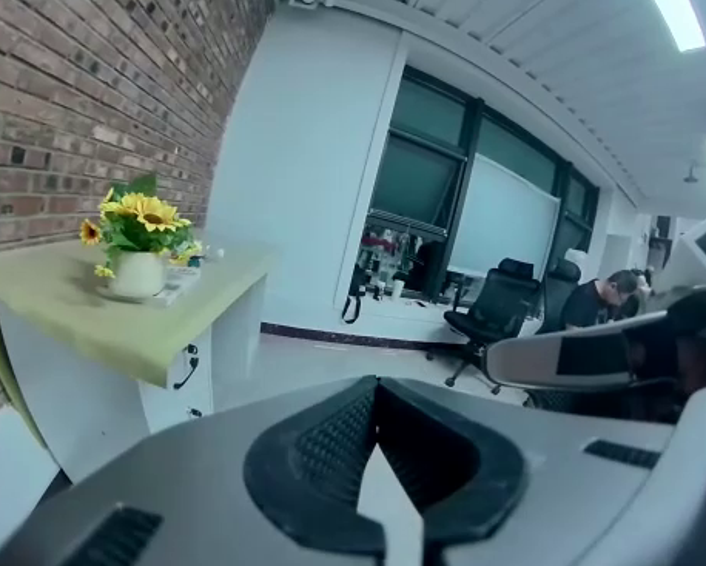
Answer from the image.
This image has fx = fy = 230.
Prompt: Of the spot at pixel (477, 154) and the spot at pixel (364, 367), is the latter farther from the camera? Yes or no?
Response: no

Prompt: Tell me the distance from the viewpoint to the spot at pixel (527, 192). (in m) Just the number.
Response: 2.20

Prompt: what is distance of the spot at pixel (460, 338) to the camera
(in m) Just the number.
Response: 2.09

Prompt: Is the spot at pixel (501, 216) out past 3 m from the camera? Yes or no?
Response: no

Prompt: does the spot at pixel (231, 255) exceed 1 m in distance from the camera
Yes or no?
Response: no

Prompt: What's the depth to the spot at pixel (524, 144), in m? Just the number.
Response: 2.08

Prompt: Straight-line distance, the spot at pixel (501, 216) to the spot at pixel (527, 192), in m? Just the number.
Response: 0.55

